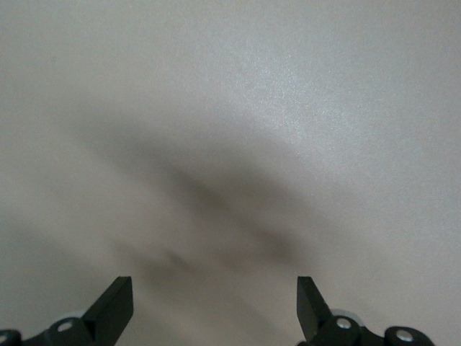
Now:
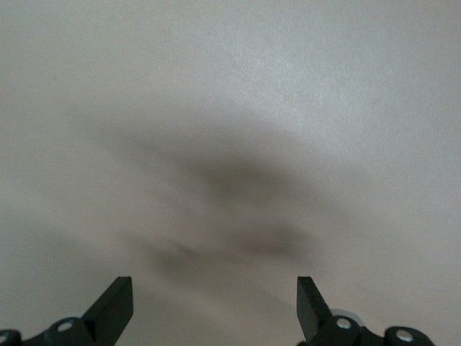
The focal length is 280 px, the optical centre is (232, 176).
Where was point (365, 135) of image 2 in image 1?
[363, 156]
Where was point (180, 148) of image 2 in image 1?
[175, 147]
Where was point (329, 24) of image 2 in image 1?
[339, 42]
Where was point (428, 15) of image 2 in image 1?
[435, 46]
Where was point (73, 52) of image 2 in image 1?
[76, 36]
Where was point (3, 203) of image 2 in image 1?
out of view
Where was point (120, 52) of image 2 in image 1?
[125, 42]
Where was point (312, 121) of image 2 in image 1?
[311, 136]
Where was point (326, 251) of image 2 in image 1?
[312, 269]
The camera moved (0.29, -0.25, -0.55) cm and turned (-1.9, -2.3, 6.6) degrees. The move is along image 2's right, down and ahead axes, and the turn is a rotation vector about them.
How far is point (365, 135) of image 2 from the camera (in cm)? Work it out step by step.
Match in image 1: (363, 156)
Lens distortion: small
With the camera's turn undone = (363, 156) rotated by (1.9, 2.3, -6.6) degrees = (374, 130)
Disparity in x = 374 - 365 = 9 px, too small to triangulate
Estimated depth ~ 19.6 cm
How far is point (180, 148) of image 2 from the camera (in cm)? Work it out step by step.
Match in image 1: (175, 147)
Lens distortion: small
With the camera's turn undone = (175, 147) rotated by (1.9, 2.3, -6.6) degrees = (183, 144)
Disparity in y = 144 - 148 = -4 px, too small to triangulate
Estimated depth ~ 21.0 cm
